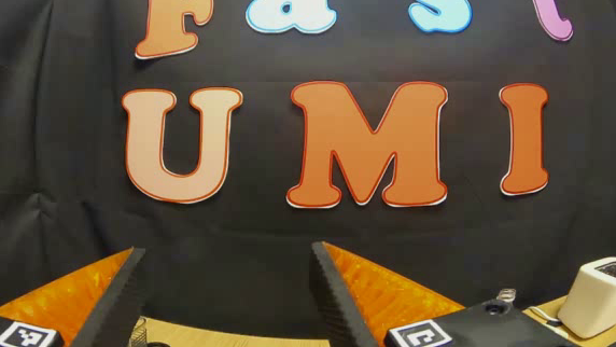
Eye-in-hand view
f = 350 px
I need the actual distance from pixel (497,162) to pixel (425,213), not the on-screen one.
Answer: roughly 0.200 m
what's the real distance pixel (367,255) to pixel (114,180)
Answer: roughly 0.626 m
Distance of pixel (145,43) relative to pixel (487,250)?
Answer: roughly 1.007 m
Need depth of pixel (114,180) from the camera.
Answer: roughly 0.757 m
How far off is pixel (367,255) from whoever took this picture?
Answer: roughly 0.736 m
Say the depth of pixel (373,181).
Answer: roughly 0.720 m
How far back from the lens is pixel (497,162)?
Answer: roughly 0.689 m
